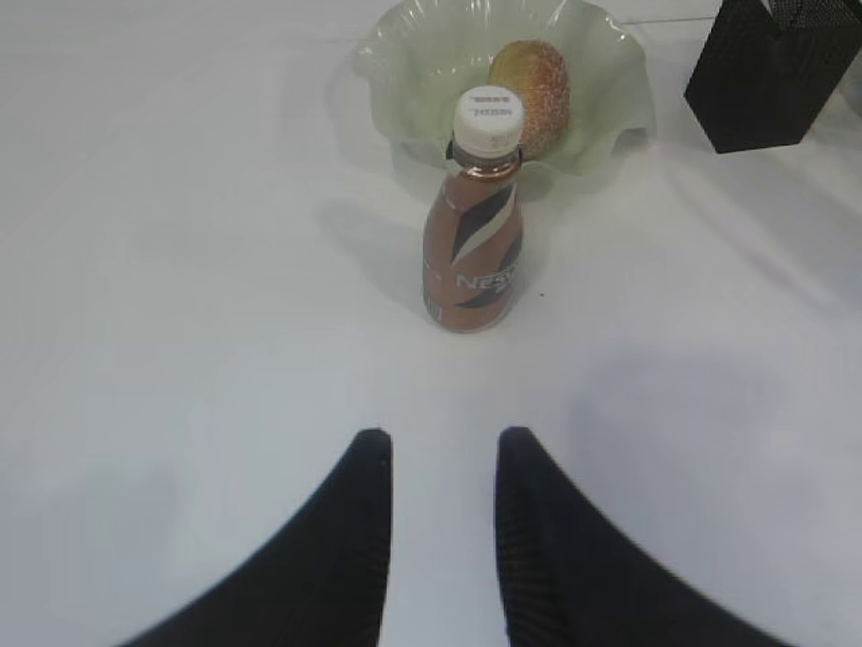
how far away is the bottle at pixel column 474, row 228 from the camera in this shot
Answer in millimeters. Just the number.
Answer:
345
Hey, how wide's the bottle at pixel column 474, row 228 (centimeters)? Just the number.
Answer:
4.7
